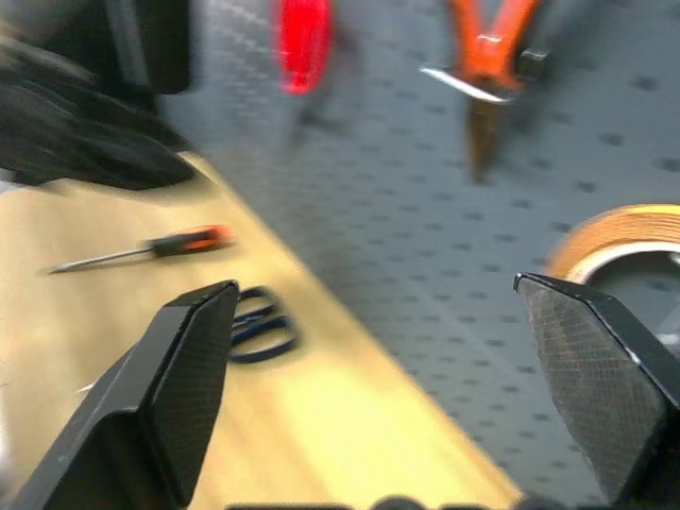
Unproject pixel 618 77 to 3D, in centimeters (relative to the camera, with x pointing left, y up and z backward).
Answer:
(-11.5, 7.3, -16.8)

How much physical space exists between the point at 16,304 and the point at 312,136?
337 millimetres

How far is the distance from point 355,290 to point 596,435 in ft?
1.08

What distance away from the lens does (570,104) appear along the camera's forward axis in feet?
0.60

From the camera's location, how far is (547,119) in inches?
7.65

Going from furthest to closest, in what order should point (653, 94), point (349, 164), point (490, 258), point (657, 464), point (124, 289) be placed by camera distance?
point (124, 289) > point (349, 164) > point (490, 258) > point (653, 94) > point (657, 464)

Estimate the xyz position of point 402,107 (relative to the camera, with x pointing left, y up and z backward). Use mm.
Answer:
(-42, 94, -266)

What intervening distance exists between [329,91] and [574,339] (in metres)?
0.28

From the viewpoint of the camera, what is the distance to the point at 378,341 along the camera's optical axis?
408 millimetres

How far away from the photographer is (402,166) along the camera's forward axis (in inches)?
11.35

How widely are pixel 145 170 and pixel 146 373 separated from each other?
14.7 cm

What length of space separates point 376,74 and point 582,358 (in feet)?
0.78

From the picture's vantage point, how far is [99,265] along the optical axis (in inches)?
18.06

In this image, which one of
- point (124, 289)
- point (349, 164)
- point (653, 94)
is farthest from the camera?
point (124, 289)

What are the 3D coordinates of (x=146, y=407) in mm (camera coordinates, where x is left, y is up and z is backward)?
(28, -23, -62)

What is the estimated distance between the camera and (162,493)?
0.225ft

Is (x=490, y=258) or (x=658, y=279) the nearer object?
(x=658, y=279)

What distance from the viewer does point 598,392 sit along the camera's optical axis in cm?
7.6

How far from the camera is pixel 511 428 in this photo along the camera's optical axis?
0.31m

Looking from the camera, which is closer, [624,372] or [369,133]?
[624,372]

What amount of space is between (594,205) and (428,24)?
12.8cm

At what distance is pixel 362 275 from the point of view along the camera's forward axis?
15.07 inches

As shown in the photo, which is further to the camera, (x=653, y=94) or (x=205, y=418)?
(x=653, y=94)
